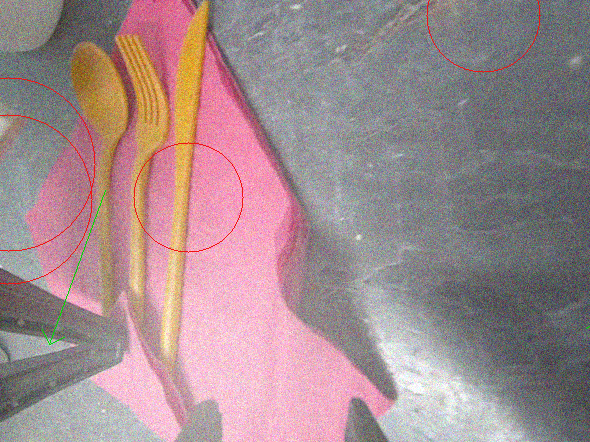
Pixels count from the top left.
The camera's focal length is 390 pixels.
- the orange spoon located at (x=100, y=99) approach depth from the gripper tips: 14 cm
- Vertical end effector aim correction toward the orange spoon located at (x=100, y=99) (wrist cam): Up
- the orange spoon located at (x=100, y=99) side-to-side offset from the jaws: 9 cm left
